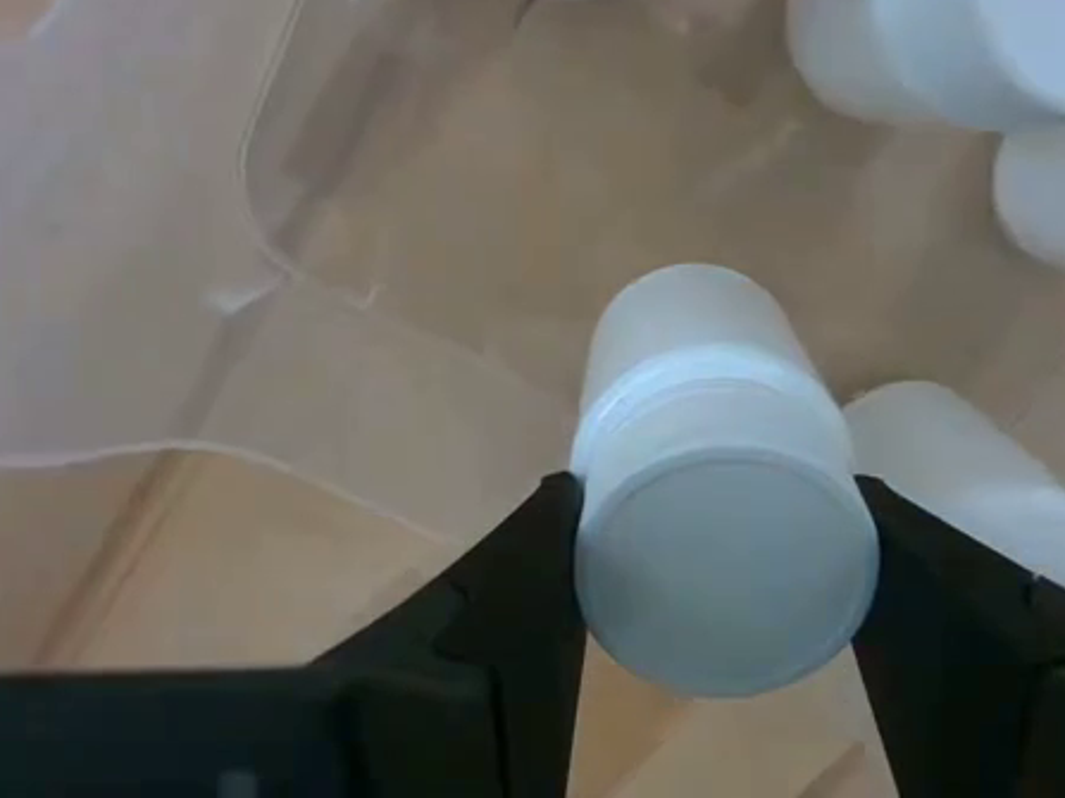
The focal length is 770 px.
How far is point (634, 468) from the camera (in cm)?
8.9
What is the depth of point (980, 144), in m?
0.165
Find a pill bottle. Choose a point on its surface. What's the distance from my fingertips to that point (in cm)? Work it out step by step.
Where the fingertips would meet: at (714, 511), depth ≈ 11.0 cm
Pill bottle: at (723, 513), depth ≈ 8.9 cm
Forward = object depth − fingertip depth = 8.9 − 11.0 = -2.1 cm
Right of the fingertips ≈ -0.1 cm
Down from the fingertips ≈ -0.3 cm
Distance = √(forward² + right² + down²) = √((-2.1)² + (-0.1)² + (-0.3)²) = 2.1 cm
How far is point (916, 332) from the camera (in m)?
0.178
